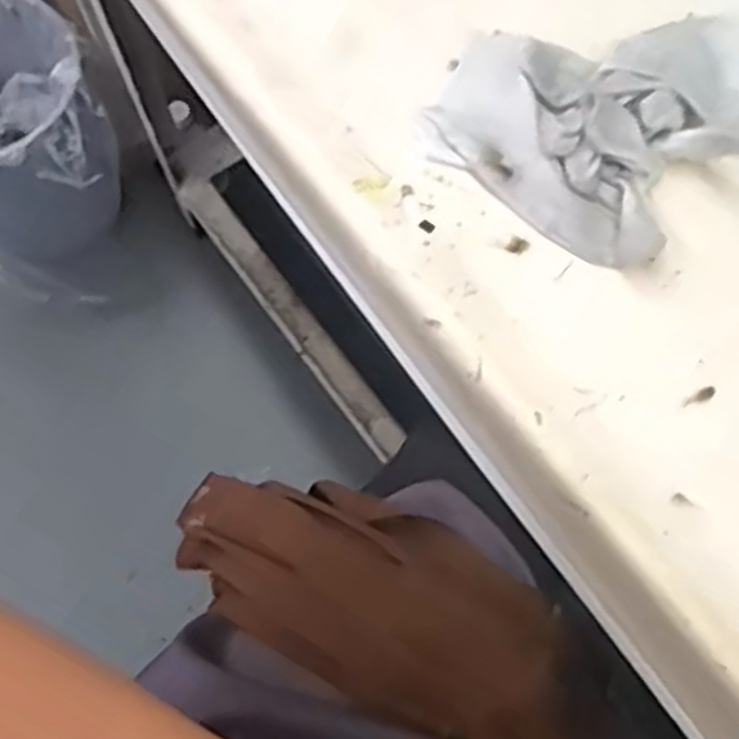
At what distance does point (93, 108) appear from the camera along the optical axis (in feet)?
3.613

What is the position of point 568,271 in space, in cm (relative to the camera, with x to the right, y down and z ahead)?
(9.5, -4.7, 40.5)

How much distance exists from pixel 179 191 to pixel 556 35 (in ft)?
2.754

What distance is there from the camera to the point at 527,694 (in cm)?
42.9

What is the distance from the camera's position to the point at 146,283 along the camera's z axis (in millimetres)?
1362

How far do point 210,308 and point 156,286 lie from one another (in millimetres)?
90

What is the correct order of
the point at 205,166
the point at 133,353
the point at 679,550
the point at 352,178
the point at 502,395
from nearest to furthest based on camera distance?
the point at 679,550 < the point at 502,395 < the point at 352,178 < the point at 205,166 < the point at 133,353

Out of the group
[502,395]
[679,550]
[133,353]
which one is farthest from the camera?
[133,353]

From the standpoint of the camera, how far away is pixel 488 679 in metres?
0.422

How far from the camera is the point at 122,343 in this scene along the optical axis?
142.7 centimetres

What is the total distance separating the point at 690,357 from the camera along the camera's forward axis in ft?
1.261

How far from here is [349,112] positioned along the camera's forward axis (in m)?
0.443

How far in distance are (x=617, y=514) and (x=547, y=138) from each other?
0.178 metres

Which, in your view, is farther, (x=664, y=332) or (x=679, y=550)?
(x=664, y=332)

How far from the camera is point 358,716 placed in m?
0.429

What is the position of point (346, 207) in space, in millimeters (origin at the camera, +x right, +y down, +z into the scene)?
(-11, -80, 429)

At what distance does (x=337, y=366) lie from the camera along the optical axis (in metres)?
1.089

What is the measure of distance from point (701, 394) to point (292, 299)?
798 mm

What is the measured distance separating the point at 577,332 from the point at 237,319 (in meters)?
1.027

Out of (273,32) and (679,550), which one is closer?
(679,550)

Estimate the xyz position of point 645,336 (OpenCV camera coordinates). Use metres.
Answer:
(0.128, -0.015, 0.390)

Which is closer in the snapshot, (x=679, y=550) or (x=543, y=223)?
(x=679, y=550)

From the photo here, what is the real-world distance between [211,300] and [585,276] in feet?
3.359
